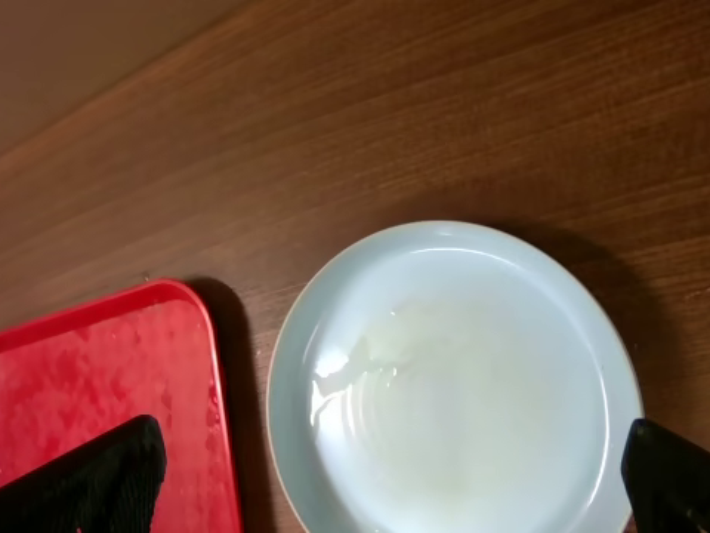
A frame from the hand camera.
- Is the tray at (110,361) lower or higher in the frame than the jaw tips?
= higher
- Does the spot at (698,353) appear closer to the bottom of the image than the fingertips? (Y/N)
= N
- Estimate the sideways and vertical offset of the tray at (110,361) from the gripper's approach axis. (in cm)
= 21.1 left, 14.0 down
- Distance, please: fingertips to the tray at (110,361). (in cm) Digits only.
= 33.4
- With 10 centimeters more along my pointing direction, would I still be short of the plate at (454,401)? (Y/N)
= Y
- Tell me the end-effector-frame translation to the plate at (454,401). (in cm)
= 3.1 right, 9.7 down, 12.5 forward
